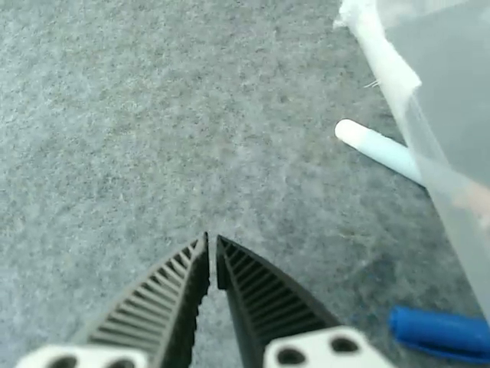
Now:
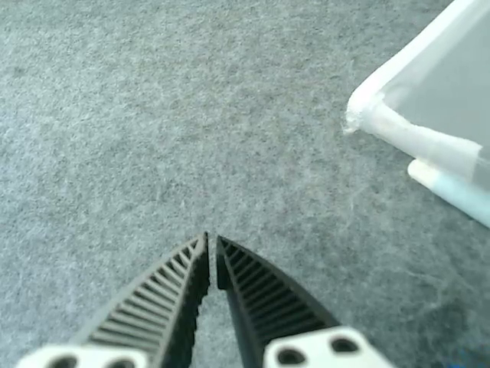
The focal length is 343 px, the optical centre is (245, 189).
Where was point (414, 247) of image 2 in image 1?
[345, 209]
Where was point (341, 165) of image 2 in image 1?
[273, 138]
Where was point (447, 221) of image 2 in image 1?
[372, 180]
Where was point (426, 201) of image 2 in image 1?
[353, 163]
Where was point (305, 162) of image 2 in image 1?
[240, 139]
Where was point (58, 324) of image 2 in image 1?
[16, 332]
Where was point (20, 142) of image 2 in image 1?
out of view
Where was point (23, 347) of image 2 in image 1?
out of view
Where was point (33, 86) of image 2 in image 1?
out of view
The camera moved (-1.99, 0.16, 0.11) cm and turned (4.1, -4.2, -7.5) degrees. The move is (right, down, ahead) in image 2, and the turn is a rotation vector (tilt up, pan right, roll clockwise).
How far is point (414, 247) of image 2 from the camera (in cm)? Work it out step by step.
In image 1: (345, 209)
Lens distortion: small
Corrected for the turn = (345, 209) rotated by (-4.1, 4.2, 7.5) degrees = (369, 250)
Parallax in x = 369 - 414 = -45 px
Pixels from centre = 369 - 245 = 124 px
Depth = (focal length × move right - pixels from centre × move ahead) / parallax = (343 × (-1.99) - 124 × 0.11) / (-45) = (-682.57 - 13.64) / (-45) = -696.21 / (-45) = 15.5 cm
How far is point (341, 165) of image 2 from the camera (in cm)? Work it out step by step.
In image 1: (273, 138)
Lens distortion: small
Corrected for the turn = (273, 138) rotated by (-4.1, 4.2, 7.5) degrees = (303, 168)
Parallax in x = 303 - 341 = -38 px
Pixels from centre = 303 - 245 = 58 px
Depth = (focal length × move right - pixels from centre × move ahead) / parallax = (343 × (-1.99) - 58 × 0.11) / (-38) = (-682.57 - 6.38) / (-38) = -688.95 / (-38) = 18.1 cm
